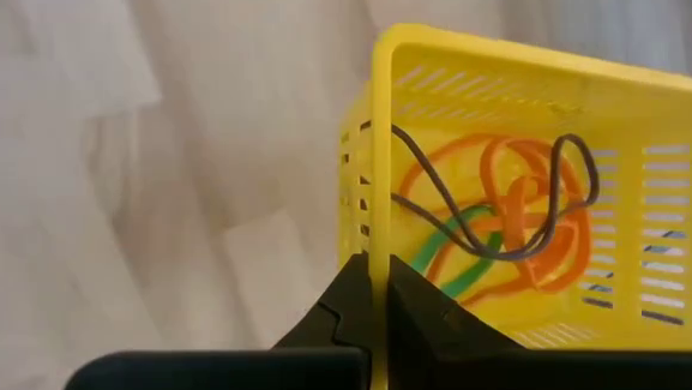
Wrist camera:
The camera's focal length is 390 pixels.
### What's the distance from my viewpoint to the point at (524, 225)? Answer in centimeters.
Approx. 18.0 cm.

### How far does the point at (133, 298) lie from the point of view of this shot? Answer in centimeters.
Approx. 20.8 cm.

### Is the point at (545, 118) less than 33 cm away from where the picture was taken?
Yes.

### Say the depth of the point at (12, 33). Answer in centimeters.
Approx. 18.1 cm.

